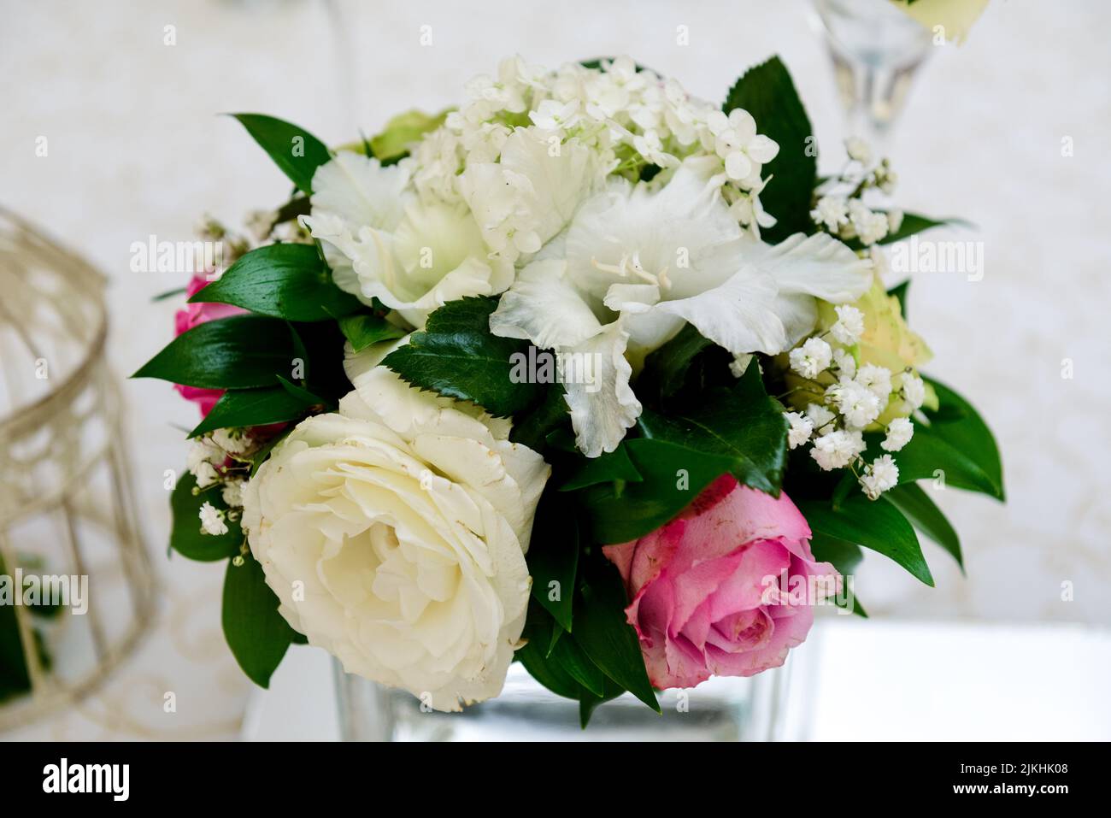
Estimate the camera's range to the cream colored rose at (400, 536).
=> 35.6 centimeters.
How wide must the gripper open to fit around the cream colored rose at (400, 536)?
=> 8.4 centimeters.
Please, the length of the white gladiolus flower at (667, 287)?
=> 9.1 centimeters.
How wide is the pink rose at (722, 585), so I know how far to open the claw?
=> 5.0 centimeters.
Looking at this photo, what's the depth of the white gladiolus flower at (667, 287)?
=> 37.4 centimeters.
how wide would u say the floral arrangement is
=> 18.0 centimeters.
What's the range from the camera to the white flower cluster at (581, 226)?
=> 37.9 centimeters.
